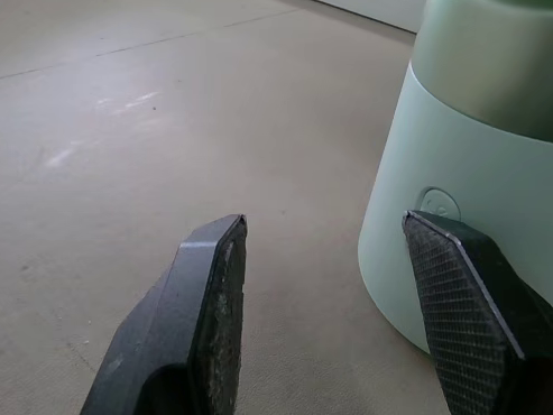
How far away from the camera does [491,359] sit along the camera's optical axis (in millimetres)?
60

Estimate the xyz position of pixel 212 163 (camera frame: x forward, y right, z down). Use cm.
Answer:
(17.9, -2.5, -1.8)

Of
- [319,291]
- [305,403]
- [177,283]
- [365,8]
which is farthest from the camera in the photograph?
[365,8]

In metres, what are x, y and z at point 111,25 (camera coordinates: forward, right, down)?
(0.292, -0.108, -0.120)

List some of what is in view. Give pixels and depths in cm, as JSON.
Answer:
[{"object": "base button", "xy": [434, 204], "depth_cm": 9.9}]

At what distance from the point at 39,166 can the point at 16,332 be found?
77mm

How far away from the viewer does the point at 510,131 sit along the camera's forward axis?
0.08m

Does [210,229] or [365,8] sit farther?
[365,8]

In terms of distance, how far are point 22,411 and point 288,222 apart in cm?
8.9

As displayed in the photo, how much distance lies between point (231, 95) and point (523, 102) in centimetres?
16.3

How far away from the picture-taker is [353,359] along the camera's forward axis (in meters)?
0.11

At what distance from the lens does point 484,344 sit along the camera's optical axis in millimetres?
62

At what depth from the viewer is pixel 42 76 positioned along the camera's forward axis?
0.23 m

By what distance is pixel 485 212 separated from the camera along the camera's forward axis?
9.0 centimetres

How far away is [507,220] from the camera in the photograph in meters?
0.09

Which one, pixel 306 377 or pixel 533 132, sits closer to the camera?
pixel 533 132

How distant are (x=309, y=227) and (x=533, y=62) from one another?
0.09 meters

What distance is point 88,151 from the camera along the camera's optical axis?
0.598ft
